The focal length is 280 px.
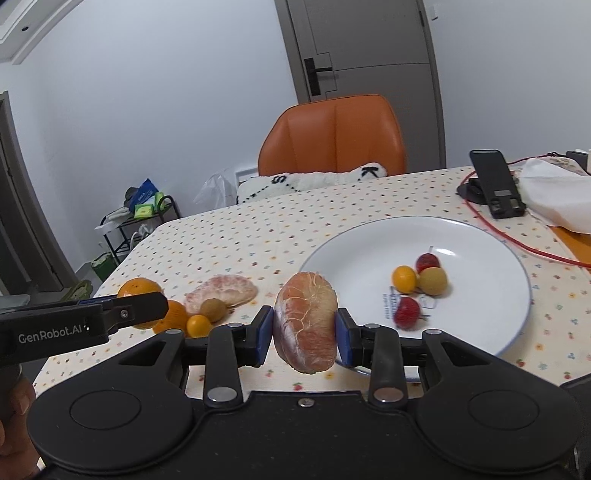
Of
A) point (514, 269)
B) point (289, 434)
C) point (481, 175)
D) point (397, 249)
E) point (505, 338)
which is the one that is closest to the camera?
point (289, 434)

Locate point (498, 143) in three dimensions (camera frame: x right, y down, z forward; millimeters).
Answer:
(897, -438, 976)

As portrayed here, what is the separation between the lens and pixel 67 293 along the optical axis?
1.98 meters

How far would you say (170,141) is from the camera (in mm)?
1696

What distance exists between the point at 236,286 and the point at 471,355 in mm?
265

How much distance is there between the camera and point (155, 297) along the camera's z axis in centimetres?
15.8

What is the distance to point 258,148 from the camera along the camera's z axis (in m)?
1.71

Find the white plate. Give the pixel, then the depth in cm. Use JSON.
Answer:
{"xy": [488, 260], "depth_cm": 22.4}

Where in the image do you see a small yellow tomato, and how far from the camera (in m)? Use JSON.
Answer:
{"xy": [198, 325], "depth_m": 0.255}

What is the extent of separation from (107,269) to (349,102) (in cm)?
202.7

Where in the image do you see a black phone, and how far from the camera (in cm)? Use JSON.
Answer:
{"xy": [496, 184], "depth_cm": 33.2}

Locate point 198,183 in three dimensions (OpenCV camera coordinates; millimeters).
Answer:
(-661, -384, 1839)

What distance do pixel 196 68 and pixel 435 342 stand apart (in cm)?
188.1

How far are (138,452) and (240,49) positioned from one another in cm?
182.3

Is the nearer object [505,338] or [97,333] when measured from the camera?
[97,333]

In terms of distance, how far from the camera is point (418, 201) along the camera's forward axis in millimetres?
406

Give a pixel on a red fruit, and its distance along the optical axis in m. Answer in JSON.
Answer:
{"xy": [427, 262], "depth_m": 0.248}

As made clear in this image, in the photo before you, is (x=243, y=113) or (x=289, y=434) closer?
(x=289, y=434)

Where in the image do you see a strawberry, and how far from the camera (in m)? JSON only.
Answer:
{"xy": [407, 311], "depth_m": 0.204}

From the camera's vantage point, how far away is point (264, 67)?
4.763 feet

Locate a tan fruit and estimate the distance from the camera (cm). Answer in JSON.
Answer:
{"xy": [433, 281], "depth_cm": 22.6}

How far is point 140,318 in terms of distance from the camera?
0.472ft

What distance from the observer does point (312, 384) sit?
19.5 centimetres
